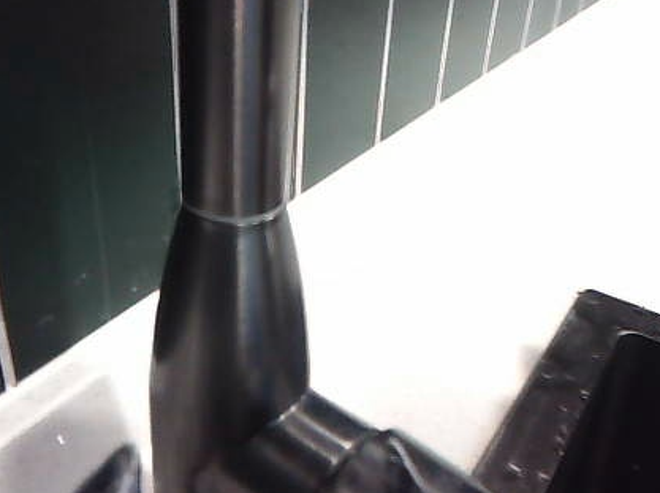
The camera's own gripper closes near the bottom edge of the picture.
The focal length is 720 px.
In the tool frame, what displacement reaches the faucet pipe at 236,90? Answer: left by 0.4 inches, then up by 1.0 inches, then forward by 2.8 inches
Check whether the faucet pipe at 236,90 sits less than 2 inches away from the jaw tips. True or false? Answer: false
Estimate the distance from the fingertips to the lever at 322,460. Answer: 3.2 inches
